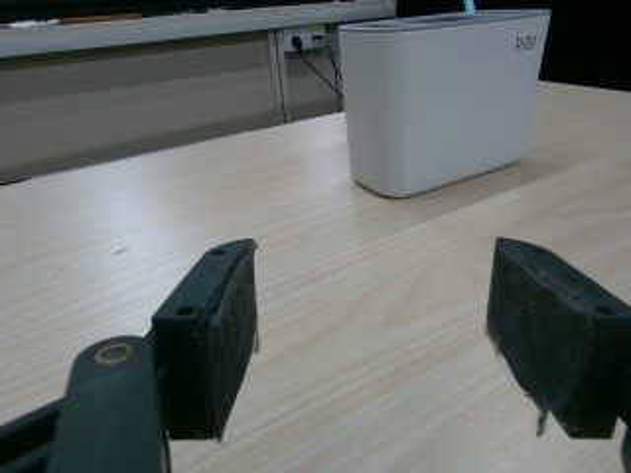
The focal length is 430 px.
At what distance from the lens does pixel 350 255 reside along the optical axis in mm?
245

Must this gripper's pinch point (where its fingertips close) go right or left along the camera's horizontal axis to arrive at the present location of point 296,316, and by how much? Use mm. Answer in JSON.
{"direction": "left", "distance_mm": 25}

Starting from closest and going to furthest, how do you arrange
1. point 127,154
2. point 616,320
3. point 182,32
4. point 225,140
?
point 616,320
point 225,140
point 182,32
point 127,154

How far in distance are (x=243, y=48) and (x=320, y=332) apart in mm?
1474

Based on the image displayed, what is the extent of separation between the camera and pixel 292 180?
13.88 inches

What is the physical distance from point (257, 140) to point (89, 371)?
16.11 inches

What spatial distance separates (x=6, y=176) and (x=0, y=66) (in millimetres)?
308

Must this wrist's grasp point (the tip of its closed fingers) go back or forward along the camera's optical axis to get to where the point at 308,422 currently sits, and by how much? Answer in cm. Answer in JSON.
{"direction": "forward", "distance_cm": 3.9}

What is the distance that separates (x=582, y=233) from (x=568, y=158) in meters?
0.133

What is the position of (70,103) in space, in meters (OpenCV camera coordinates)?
(-0.722, -0.392, 1.296)

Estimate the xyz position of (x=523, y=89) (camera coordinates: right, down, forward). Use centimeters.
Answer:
(15.2, -10.8, 30.4)

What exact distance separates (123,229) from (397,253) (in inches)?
7.32

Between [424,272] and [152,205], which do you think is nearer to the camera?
[424,272]

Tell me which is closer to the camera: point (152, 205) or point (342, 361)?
point (342, 361)

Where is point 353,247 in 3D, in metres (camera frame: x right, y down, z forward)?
(0.023, 0.006, 0.252)

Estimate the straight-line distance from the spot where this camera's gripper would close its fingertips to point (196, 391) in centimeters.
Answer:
5.7

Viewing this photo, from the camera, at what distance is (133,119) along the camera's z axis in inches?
54.96

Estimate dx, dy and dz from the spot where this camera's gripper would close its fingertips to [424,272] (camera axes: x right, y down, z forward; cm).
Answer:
(4.2, 1.2, 11.1)

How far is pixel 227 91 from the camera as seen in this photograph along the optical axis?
151.1 cm

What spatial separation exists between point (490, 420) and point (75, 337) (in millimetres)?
181

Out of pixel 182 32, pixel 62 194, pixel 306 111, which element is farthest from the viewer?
pixel 306 111

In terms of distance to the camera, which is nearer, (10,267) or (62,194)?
(10,267)

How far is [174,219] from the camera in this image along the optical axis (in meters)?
0.306

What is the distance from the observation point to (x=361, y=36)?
0.861 feet

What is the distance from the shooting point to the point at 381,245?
25.2 cm

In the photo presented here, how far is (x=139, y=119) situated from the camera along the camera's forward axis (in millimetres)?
1404

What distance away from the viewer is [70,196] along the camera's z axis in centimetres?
36.1
